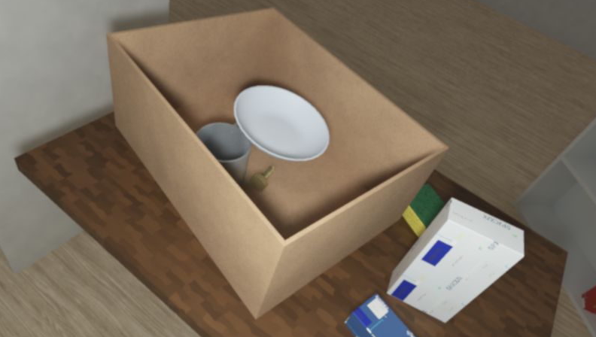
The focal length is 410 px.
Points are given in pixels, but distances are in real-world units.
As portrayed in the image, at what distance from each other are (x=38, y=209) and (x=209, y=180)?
80.9 cm

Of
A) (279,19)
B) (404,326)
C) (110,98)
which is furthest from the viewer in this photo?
(110,98)

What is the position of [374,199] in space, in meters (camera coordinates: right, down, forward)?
(0.092, 0.038, 0.496)

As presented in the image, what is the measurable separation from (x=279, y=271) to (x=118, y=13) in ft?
2.47

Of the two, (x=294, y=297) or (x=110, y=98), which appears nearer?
(x=294, y=297)

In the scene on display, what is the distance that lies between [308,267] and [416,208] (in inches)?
9.68

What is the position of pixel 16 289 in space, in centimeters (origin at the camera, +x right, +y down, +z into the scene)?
(-75.2, 32.3, 109.0)

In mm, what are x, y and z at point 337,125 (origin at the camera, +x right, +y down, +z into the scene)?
(69, -74, 712)

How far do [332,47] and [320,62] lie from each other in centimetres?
178.9

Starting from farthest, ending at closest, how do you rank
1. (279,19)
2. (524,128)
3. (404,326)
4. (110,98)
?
(524,128), (110,98), (279,19), (404,326)

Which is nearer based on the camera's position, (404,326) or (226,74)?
(404,326)

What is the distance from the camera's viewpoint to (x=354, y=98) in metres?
0.66

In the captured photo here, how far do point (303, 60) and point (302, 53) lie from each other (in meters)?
0.01

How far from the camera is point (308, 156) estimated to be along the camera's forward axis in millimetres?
617

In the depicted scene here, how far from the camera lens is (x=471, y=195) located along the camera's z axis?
772 mm

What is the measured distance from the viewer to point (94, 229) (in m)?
0.55

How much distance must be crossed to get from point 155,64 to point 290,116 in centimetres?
22.9

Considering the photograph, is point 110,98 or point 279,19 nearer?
point 279,19

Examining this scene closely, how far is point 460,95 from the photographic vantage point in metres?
2.35

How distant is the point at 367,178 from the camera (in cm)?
70.2

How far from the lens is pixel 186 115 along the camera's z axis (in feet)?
2.41

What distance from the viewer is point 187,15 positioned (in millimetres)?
2258

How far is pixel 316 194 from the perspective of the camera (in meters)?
0.68
